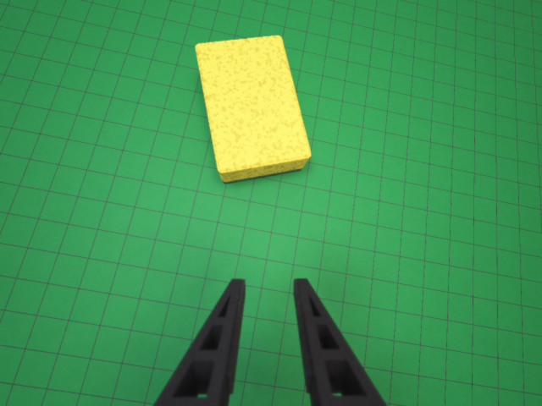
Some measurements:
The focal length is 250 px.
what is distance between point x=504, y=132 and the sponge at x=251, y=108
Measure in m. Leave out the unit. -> 0.248
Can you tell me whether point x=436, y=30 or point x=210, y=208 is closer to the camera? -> point x=210, y=208
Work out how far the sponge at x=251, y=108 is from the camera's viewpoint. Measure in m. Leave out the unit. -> 0.186
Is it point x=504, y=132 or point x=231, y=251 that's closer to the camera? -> point x=231, y=251
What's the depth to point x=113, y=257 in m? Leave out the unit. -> 0.190
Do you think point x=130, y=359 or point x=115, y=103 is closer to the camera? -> point x=130, y=359
